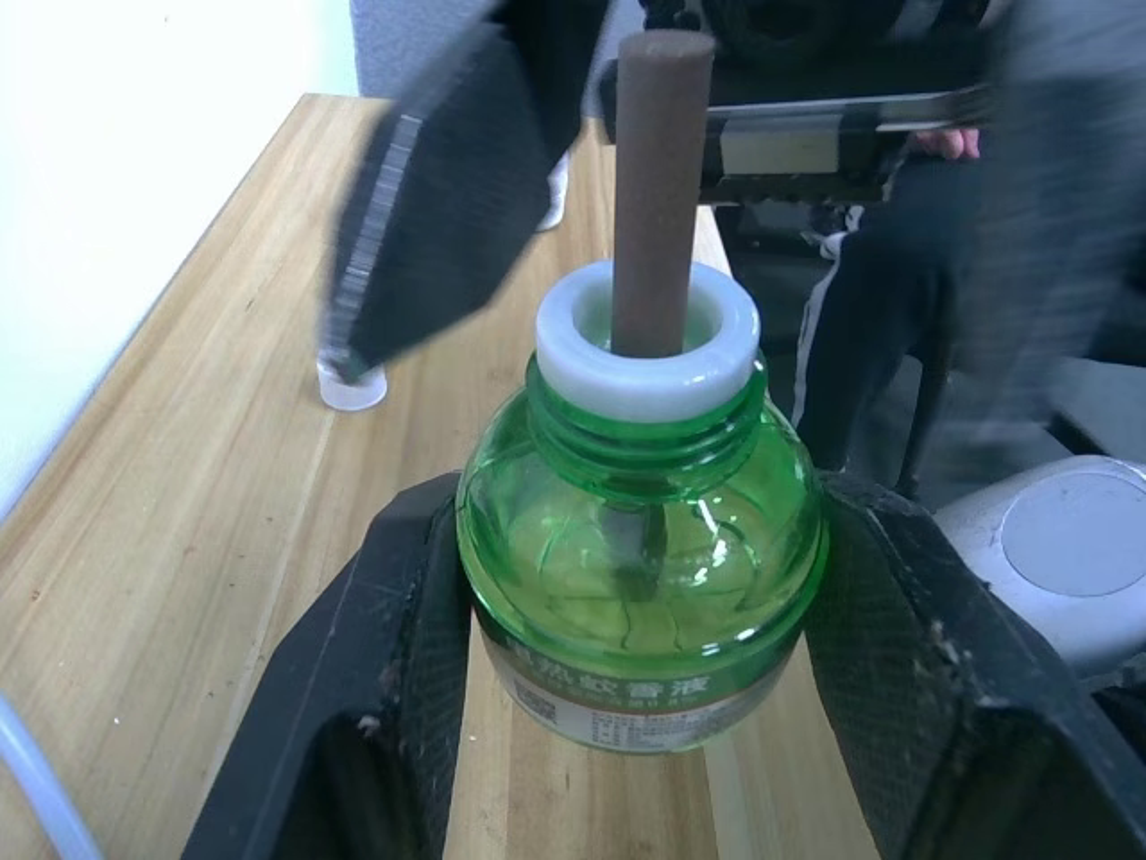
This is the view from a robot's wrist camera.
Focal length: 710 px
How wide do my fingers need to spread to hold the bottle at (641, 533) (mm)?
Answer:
About 40 millimeters
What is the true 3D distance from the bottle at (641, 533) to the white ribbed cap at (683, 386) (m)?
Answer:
About 0.017 meters
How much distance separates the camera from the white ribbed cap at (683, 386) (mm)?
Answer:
About 60 millimeters
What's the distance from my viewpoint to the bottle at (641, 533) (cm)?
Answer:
About 6.9 centimeters
